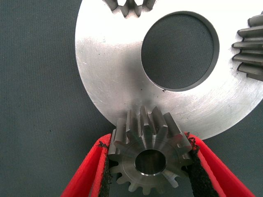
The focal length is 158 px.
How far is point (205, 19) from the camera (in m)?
0.097
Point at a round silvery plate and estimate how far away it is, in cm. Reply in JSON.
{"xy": [107, 61], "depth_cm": 10.4}
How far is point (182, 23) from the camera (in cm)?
10.2
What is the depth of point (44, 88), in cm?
11.7
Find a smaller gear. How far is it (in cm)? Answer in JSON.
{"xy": [149, 158], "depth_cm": 8.0}
